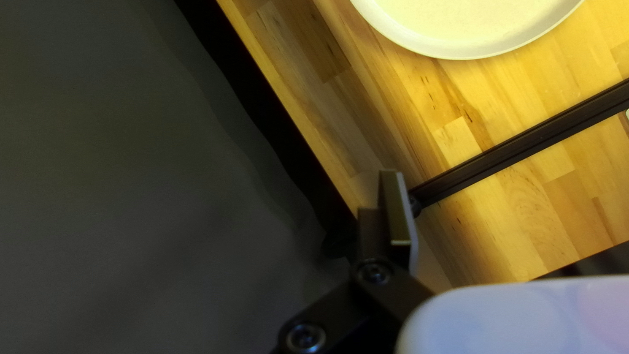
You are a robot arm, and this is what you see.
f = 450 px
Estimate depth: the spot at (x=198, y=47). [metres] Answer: I'd estimate 0.615 metres.
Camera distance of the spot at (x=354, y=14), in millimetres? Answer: 437 millimetres or so.
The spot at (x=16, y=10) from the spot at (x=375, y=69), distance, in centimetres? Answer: I'd say 31.4 centimetres.
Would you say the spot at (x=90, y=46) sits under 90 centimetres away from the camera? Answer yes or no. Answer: Yes
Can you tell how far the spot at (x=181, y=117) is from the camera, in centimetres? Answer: Roughly 51.3 centimetres.
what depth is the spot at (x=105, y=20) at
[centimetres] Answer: It's 48.4 centimetres away.
